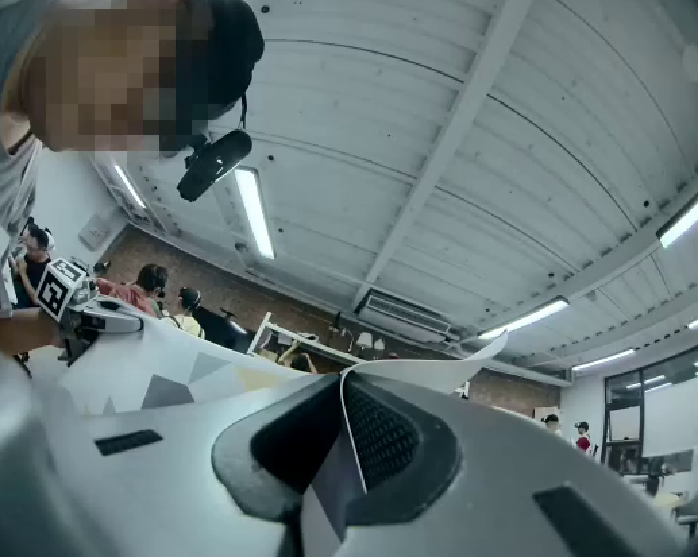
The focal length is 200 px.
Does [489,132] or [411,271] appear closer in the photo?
[489,132]

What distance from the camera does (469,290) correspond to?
2448mm

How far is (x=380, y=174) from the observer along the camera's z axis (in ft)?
4.962

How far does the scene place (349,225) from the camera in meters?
2.123

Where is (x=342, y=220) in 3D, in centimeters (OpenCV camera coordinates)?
(-7.0, -61.1, 208.8)

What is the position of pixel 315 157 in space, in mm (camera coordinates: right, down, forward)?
(-277, -1011, 1523)

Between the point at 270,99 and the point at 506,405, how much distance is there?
606.4 centimetres

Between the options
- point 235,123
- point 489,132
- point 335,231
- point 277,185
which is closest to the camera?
point 489,132

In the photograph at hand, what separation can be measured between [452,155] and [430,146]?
176 millimetres

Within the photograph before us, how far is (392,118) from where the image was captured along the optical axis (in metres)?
1.114

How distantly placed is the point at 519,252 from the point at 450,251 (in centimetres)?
70.7

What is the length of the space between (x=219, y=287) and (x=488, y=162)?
11.244 ft

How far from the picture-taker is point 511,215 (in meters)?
1.408

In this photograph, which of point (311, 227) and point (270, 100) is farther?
point (311, 227)

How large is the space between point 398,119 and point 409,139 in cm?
16.0

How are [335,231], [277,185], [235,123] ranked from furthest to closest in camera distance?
[335,231] → [277,185] → [235,123]

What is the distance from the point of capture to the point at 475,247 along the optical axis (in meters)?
1.837

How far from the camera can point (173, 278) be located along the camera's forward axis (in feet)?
8.133

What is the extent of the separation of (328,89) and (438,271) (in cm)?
210.6

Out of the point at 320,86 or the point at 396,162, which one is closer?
the point at 320,86

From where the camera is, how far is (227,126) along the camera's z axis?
1362mm

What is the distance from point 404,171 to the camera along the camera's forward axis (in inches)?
56.54

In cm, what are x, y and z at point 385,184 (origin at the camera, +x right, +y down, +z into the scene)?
(30.5, -78.1, 157.8)
